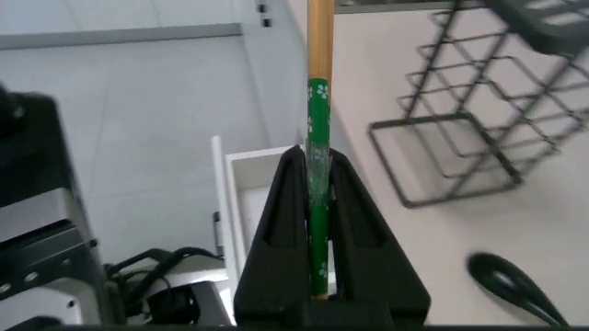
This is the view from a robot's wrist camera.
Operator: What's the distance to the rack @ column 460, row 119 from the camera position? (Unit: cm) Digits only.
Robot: 40.3
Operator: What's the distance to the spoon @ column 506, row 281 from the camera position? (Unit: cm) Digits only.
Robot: 26.6
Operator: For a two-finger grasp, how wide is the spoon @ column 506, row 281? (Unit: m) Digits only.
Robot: 0.030
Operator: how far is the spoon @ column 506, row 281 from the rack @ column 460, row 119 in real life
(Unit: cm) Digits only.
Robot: 21.9
